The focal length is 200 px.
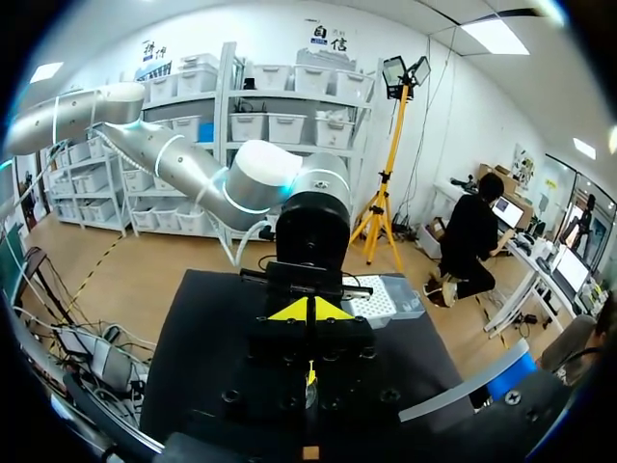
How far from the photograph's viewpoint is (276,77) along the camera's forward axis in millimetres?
1234

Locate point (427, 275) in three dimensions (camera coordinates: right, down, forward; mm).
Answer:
(1165, 499, 1788)

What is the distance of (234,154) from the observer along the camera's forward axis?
1.772 meters

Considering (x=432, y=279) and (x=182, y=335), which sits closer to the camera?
(x=182, y=335)

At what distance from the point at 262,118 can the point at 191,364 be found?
1.553 metres

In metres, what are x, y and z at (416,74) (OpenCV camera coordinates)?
(0.740, -1.074, 1.001)

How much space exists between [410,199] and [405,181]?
0.856ft

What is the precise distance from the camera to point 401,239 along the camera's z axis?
233.0cm

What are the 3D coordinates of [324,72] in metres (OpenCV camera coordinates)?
(0.088, -1.151, 1.211)

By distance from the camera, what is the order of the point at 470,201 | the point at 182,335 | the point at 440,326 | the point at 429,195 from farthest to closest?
the point at 429,195, the point at 440,326, the point at 470,201, the point at 182,335

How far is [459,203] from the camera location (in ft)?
4.172

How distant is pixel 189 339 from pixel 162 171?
14.02 inches

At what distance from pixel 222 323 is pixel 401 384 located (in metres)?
0.420

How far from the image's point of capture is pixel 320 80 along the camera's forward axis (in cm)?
124.7

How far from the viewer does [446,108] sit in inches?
71.01

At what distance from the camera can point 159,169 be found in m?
0.295

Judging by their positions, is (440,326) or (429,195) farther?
(429,195)

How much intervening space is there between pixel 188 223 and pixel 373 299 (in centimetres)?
177.0

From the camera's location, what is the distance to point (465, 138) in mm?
1999

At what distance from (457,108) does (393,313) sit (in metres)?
2.781

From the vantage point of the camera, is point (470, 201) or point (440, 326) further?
point (440, 326)

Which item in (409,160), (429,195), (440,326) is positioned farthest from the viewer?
(429,195)

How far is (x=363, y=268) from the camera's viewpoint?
1787 millimetres
